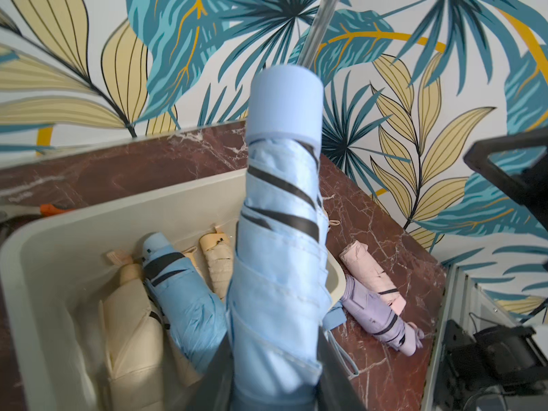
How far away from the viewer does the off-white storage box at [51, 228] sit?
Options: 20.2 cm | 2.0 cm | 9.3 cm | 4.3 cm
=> 20.2 cm
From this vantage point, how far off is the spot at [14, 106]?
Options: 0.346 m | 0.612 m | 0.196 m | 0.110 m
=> 0.346 m
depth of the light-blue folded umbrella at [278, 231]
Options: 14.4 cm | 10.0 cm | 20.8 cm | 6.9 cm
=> 6.9 cm
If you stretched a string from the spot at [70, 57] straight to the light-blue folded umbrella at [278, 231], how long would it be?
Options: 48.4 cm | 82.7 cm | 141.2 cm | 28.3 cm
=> 48.4 cm
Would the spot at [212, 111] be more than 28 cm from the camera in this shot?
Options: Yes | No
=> Yes
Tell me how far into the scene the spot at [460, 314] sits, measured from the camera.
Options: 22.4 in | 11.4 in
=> 22.4 in
